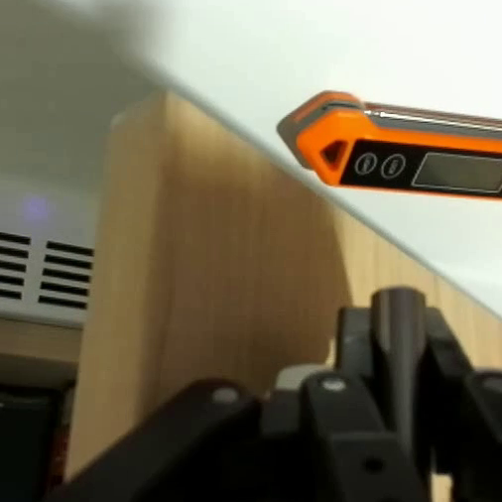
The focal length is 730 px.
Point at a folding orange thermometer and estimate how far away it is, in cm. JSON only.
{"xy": [370, 146], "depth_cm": 31.9}
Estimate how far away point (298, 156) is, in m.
0.345
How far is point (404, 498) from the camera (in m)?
0.091
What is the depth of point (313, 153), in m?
0.320
